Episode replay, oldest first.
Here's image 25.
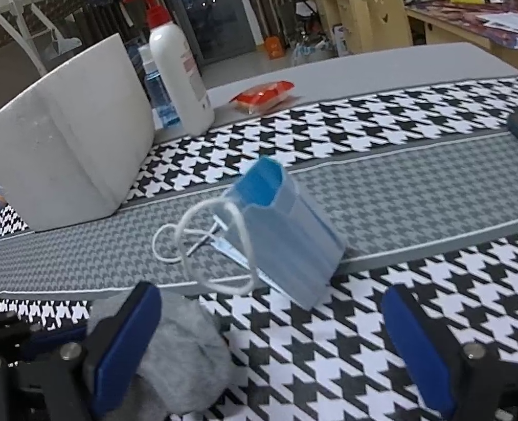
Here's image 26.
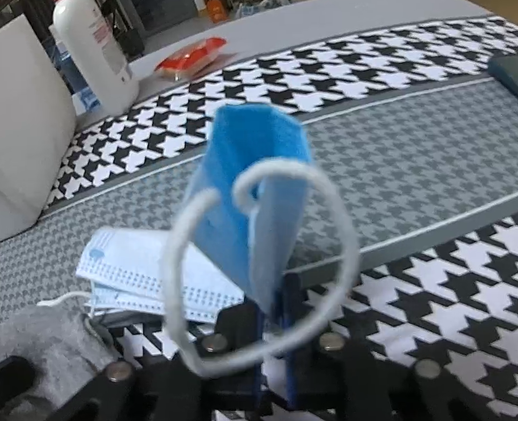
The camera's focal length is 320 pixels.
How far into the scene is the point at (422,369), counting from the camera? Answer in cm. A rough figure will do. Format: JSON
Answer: {"answer_cm": 6}
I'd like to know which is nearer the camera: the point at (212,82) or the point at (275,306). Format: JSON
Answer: {"answer": "point at (275,306)"}
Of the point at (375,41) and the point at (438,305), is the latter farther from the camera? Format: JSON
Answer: {"answer": false}
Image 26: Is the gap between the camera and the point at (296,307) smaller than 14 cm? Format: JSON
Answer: {"answer": true}
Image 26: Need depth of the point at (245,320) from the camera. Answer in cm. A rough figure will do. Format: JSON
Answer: {"answer_cm": 9}
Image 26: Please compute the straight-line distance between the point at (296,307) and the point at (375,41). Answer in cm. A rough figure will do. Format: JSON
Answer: {"answer_cm": 27}
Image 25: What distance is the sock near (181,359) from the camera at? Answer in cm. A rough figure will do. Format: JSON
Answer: {"answer_cm": 13}
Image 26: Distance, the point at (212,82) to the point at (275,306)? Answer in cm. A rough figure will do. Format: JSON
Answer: {"answer_cm": 24}
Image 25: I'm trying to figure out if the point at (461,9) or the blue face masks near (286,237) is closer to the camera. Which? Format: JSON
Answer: {"answer": "blue face masks near (286,237)"}
